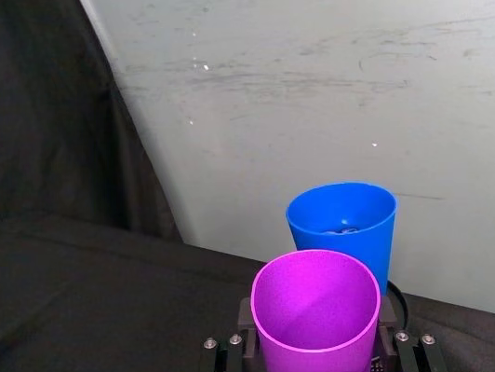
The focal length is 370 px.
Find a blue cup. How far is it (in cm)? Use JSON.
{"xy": [343, 217], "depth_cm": 24.4}
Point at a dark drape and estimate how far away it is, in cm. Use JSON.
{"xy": [69, 157], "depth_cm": 74.0}
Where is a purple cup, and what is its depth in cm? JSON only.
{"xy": [314, 299], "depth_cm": 15.3}
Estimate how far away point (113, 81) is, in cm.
79.8
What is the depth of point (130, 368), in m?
0.354
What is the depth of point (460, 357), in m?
0.306
